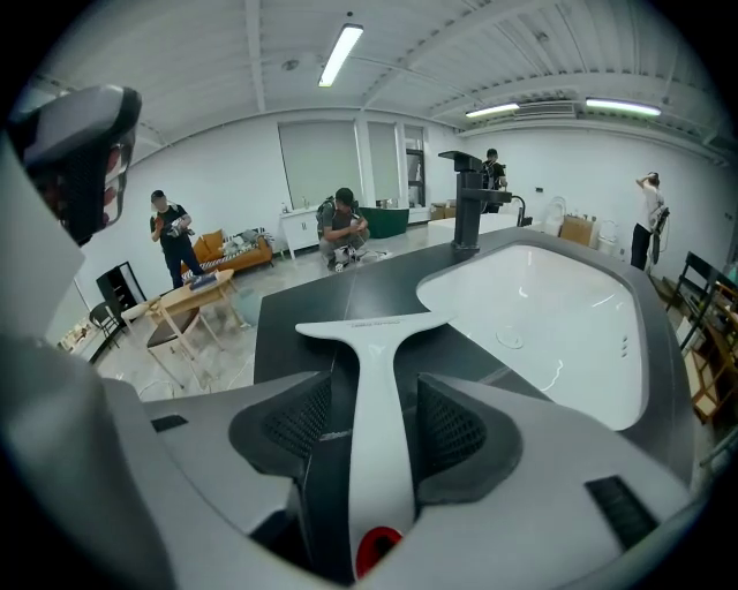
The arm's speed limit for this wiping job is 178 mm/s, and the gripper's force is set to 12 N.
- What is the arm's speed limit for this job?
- The arm's speed limit is 178 mm/s.
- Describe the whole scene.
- A gripper holds a white tool with a wide, flat head over a dark counter with a white sink and a black faucet. Behind it is a bright room with white walls and ceiling lights, where four people are spread out. There is also a wooden table, some chairs and a couch in the room.
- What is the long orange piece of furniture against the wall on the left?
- A sofa
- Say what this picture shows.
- A wide-angle view from a gripper holding a white squeegee-like tool beside a sink, with several people in the room behind.
- How far does the point at (321, 232) lie from the point of view of this shot? Answer in a sentence.
- The point at (321, 232) has a depth from the camera of 2.19 metres.
